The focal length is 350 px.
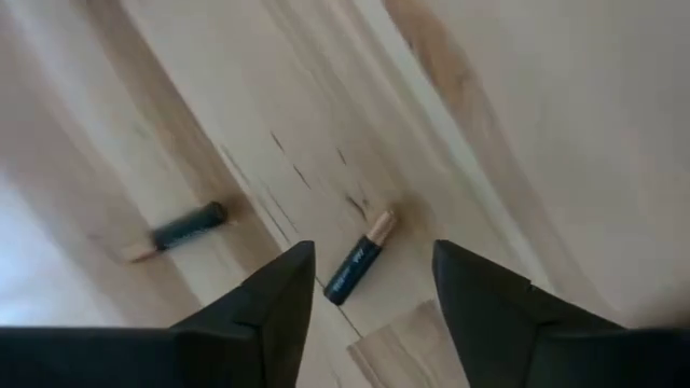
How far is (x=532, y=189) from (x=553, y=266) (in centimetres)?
3.5

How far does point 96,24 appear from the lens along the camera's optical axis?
0.152 meters

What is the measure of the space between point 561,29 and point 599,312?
0.121 meters

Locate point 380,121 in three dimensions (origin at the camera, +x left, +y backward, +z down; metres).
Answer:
(-0.014, -0.149, -0.032)

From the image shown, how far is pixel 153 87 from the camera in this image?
153mm

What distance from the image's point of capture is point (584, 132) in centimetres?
14.4

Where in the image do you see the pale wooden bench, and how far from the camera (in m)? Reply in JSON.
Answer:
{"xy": [518, 119], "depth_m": 0.145}

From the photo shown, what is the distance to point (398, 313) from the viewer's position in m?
0.155

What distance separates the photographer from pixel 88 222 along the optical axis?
160mm

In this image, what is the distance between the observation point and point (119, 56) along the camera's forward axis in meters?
0.153

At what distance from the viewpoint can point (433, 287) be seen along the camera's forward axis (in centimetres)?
15.3

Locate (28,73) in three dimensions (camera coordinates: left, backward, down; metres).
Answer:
(0.143, -0.155, -0.055)

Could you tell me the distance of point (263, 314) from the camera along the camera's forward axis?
6.1 centimetres

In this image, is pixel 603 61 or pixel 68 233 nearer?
pixel 603 61

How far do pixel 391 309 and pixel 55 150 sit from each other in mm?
169

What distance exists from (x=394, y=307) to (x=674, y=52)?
0.155 metres
